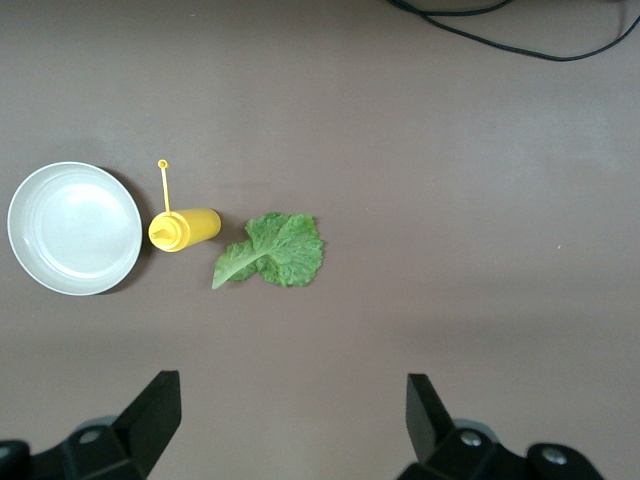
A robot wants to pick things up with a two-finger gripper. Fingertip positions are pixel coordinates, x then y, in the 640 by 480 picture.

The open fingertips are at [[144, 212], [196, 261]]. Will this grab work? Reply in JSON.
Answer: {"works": true}

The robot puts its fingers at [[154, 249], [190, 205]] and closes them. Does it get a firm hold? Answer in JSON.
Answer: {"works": true}

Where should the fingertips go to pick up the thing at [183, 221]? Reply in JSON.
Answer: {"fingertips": [[170, 201], [183, 257]]}

